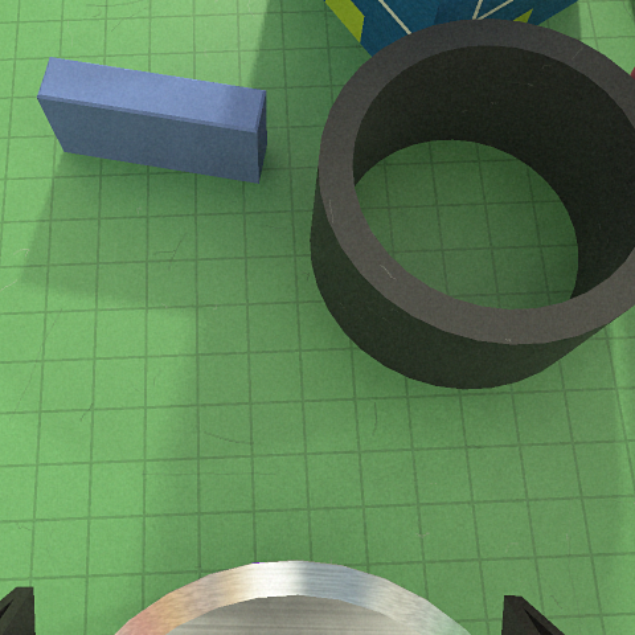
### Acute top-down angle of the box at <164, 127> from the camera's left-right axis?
9 deg.

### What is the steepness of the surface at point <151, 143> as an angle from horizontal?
90 deg.

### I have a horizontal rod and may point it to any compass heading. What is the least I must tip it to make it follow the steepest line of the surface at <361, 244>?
0 deg.

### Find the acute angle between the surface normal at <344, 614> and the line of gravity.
0 deg.

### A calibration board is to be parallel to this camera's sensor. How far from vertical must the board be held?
72 deg.

